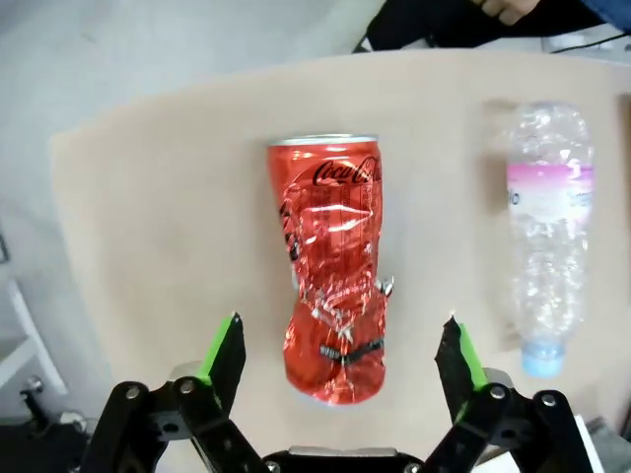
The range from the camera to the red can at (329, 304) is 154 mm.
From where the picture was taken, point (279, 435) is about 214 mm away.
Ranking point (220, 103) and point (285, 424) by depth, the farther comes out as point (285, 424).
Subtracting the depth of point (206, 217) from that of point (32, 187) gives 672 mm.
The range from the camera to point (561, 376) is 241 mm.
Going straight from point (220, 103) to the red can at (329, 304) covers 113 mm.
